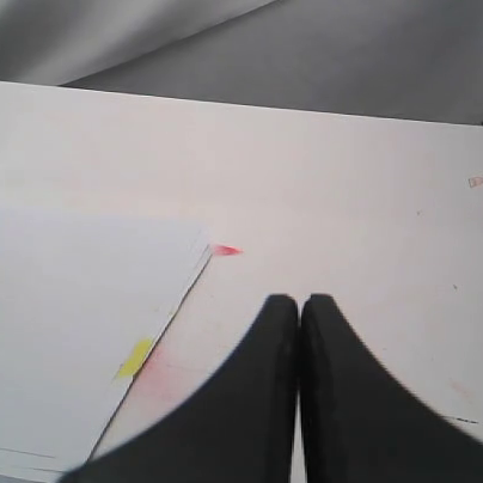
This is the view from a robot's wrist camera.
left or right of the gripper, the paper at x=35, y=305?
left
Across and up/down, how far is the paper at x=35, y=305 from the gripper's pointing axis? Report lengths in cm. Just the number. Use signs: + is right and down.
-17.1, 13.0
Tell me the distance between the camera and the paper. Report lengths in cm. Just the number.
39.9
